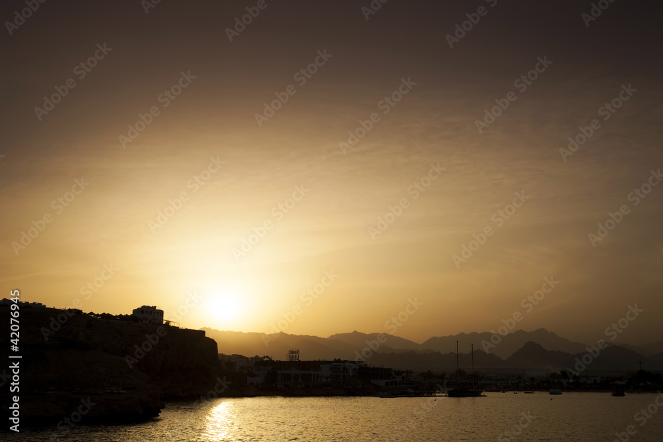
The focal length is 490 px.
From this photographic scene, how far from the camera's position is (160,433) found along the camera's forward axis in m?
65.5

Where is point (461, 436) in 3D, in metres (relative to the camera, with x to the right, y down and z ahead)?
(19.47, 32.20, 72.69)

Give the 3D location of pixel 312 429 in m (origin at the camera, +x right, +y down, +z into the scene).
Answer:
(-2.94, 32.52, 75.75)

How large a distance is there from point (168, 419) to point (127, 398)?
802cm

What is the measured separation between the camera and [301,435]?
230ft

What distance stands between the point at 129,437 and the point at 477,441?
152 ft

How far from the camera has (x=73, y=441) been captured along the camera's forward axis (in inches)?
2197

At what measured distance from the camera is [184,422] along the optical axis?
256 feet

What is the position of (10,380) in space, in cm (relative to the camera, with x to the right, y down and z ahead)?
(-4893, 2439, 7425)

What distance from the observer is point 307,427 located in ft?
259

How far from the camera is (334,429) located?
77062 millimetres

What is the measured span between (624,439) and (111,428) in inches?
2950

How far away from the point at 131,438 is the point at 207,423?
64.0 feet

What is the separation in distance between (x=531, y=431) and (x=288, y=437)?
132 ft

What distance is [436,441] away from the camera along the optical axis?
6744cm

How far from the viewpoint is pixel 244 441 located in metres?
63.5

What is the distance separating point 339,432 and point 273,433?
10153 millimetres

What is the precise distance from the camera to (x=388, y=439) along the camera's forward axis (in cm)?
6756
